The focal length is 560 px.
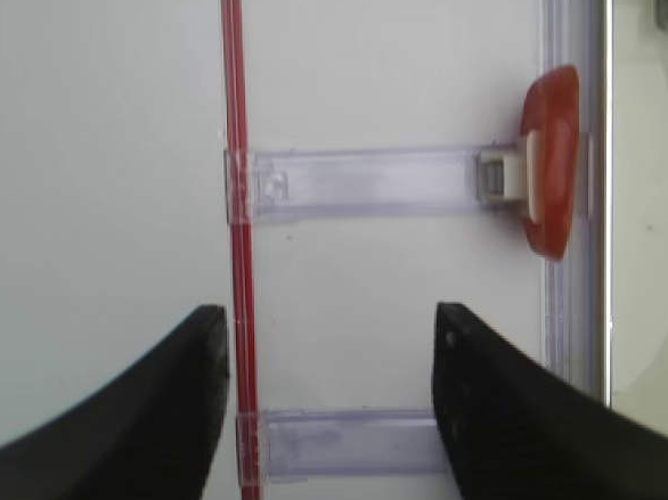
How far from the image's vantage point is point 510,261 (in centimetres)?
30.1

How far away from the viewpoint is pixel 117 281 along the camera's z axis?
0.31 m

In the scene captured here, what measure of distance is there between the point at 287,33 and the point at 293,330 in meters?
0.16

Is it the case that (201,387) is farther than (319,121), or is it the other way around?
(319,121)

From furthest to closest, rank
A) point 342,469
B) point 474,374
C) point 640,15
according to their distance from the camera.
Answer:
point 342,469, point 640,15, point 474,374

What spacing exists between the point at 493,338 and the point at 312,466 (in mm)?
247

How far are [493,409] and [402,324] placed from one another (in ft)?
0.73

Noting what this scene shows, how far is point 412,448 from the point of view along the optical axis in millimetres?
317

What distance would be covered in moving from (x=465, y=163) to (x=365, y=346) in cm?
11.3

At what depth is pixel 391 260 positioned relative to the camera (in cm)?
30.3

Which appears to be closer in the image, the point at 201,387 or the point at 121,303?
the point at 201,387

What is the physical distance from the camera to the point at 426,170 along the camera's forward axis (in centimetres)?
29.5

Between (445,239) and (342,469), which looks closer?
(445,239)

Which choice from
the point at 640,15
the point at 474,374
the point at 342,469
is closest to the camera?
the point at 474,374

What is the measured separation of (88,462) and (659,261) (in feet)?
1.00

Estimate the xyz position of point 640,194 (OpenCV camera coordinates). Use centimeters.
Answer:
(15.9, -2.9, 29.3)

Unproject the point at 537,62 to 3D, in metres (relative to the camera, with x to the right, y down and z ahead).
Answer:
(0.105, -0.097, 0.285)

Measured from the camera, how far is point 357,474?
32.1cm

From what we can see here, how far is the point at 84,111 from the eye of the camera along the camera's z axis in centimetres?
29.8

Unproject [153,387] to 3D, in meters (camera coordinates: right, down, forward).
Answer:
(-0.027, 0.020, 0.084)

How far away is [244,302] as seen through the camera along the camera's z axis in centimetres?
30.9

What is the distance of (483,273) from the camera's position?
302 mm

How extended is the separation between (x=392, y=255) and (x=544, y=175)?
0.09m
